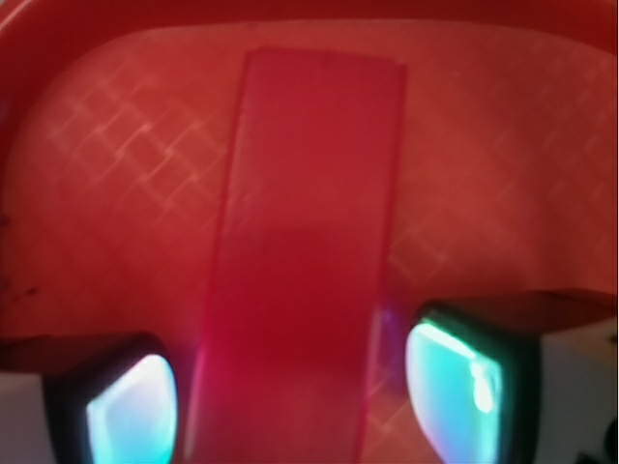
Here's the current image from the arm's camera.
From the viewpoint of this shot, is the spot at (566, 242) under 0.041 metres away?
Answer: No.
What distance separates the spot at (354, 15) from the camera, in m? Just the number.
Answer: 0.073
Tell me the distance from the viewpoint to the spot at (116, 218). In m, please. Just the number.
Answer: 0.073
